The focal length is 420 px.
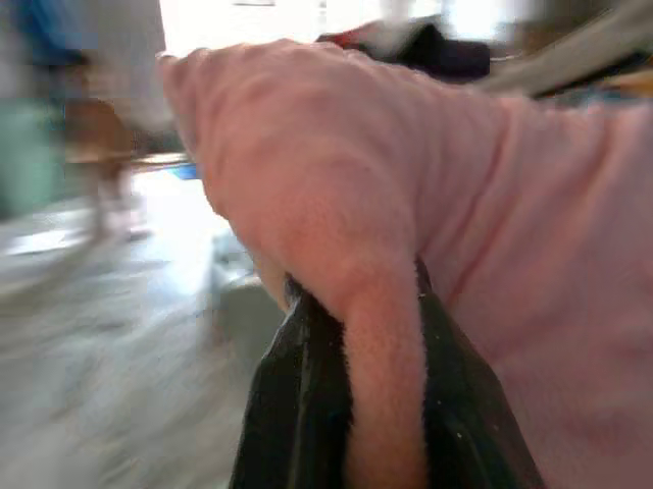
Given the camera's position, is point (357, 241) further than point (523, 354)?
No

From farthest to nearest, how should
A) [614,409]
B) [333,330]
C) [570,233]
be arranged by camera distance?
1. [570,233]
2. [614,409]
3. [333,330]

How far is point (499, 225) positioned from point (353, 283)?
0.065 m

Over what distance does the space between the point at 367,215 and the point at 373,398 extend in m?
0.027

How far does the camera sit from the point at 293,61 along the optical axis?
4.45 inches

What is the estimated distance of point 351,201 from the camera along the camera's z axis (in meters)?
0.066

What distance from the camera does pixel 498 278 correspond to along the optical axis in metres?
0.103

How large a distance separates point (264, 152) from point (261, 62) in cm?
4.9

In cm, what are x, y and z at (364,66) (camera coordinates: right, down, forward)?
(0.9, -4.8, 11.3)

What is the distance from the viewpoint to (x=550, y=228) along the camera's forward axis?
0.355ft

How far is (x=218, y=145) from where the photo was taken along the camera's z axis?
0.108 metres

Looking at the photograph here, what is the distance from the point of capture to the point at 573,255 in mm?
103

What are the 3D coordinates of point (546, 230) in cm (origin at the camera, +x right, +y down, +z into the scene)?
(5.6, -0.3, 10.8)

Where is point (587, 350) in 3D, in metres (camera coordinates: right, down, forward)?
(0.057, 0.024, 0.092)

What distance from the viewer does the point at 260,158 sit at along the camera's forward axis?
0.276 feet

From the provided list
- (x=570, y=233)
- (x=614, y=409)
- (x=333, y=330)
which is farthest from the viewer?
(x=570, y=233)

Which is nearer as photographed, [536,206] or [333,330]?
[333,330]

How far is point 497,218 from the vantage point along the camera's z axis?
0.365ft

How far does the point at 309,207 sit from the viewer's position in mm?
68

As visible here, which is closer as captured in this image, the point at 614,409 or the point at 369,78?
the point at 614,409

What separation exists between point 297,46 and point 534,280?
9.2 cm

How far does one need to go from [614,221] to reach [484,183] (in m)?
0.034
